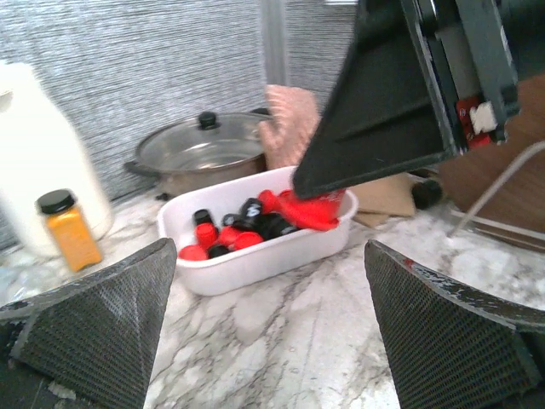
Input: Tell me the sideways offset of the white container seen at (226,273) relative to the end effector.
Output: 44 mm left
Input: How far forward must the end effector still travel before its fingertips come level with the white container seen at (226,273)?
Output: 96 mm
